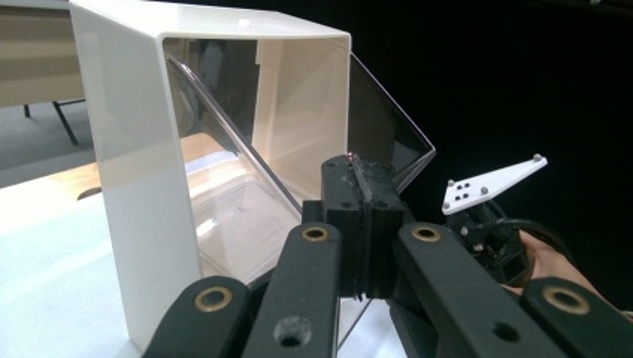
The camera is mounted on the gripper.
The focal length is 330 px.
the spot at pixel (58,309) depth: 278 mm
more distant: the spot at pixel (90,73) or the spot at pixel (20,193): The spot at pixel (20,193)
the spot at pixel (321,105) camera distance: 244 mm
